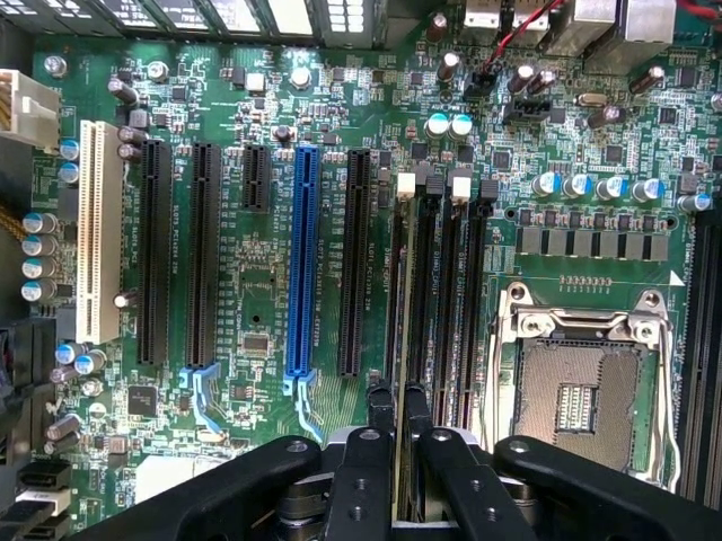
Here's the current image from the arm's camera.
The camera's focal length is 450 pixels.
How much distance separates the camera from the spot at (692, 293) in cm? Number only. Answer: 18.2
Depth-wise, the spot at (536, 468) or the spot at (211, 263): which comes first? Answer: spot at (536, 468)
Along the viewing direction, how far away is the empty processor socket located at (581, 396) in cm? Number only. Answer: 18.3
What depth does the camera see the spot at (239, 374) at in cm? Number only. Answer: 18.6
How far into the scene is the spot at (34, 333), counting from the camera in cm? Number only. Answer: 17.1
From where this photo was taken, how far away is the spot at (450, 291) in cm? Number only. Answer: 17.9
